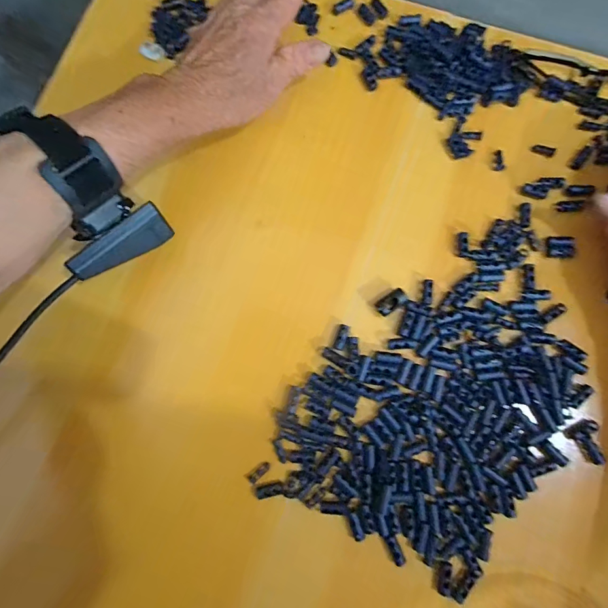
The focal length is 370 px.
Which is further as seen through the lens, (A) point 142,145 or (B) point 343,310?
(B) point 343,310

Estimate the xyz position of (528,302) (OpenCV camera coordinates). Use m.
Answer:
(0.162, -0.001, 0.270)

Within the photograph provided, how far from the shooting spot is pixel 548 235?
28.1 centimetres

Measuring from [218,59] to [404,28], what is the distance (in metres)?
0.167

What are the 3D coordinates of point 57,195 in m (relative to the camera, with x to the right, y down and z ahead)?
(-0.139, -0.061, 0.210)

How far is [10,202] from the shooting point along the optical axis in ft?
0.641

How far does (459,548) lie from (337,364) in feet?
0.457

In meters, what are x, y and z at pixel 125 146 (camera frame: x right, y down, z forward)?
(-0.109, -0.096, 0.228)

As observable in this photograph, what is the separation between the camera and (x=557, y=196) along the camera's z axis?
28.7cm

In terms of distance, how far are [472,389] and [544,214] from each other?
5.76 inches

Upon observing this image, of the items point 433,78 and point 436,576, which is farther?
point 433,78

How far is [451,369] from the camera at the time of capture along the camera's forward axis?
262 millimetres

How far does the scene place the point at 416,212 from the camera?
29.1cm

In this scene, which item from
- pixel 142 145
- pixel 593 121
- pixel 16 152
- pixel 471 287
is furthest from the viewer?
pixel 593 121

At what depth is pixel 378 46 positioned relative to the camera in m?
0.310

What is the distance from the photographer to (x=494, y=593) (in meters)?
0.241

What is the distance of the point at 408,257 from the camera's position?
28.5 centimetres

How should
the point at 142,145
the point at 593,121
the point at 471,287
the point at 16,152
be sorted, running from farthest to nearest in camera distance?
the point at 593,121, the point at 471,287, the point at 142,145, the point at 16,152

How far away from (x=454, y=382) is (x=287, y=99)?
0.829ft

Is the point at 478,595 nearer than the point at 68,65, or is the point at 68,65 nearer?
the point at 478,595

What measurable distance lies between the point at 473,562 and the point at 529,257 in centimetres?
21.2

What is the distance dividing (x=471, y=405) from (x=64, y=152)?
0.295m

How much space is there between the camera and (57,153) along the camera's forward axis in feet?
0.675
